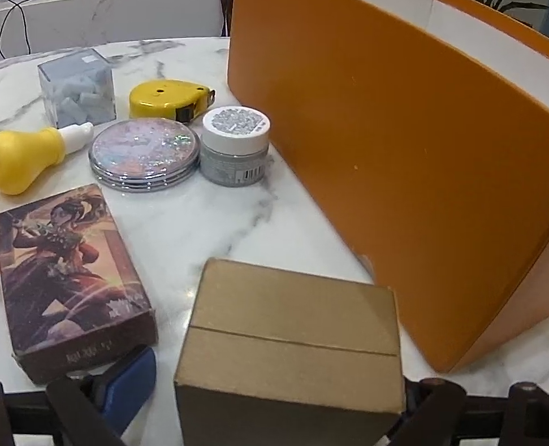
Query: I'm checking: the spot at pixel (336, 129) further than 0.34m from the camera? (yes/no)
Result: no
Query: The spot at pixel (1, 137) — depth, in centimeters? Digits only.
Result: 20.6
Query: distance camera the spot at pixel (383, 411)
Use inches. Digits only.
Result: 3.4
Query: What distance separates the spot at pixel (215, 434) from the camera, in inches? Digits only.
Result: 4.1
